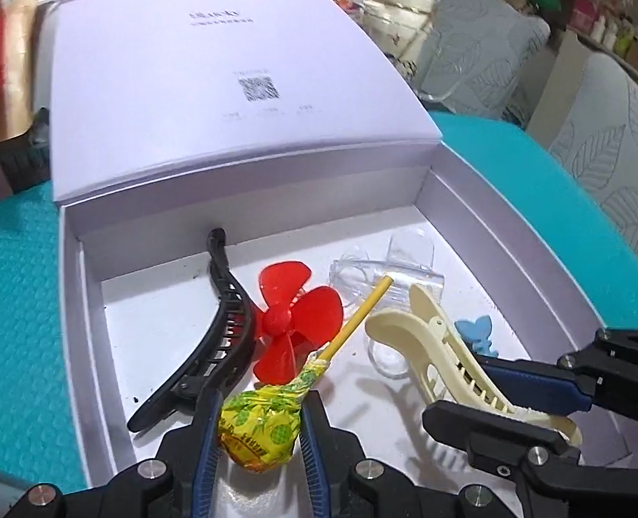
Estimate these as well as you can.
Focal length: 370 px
**What's the camera's distance to the blue fishbone clip at 475,331? I need it in centimetres. Round it. Use a full sentence.**
Seen from the camera, the blue fishbone clip at 475,331 lies at a depth of 18 cm.

**Where along the depth axis is the cream hair clip at 430,354, counting from the camera? I need it in centimetres. Round it. Use a full sentence.**
From the lens, the cream hair clip at 430,354 is about 13 cm away.

**How far apart are the open white box at 80,320 and the blue fishbone clip at 475,331 in real space, point to point? I need it in centimetres. Round it. Use a full sentence.**
The blue fishbone clip at 475,331 lies at a distance from the open white box at 80,320 of about 18 cm.

**Camera-to-box lid at 223,75 range? I need it in centimetres. Round it. Use a full sentence.**
The camera is separated from the box lid at 223,75 by 18 cm.

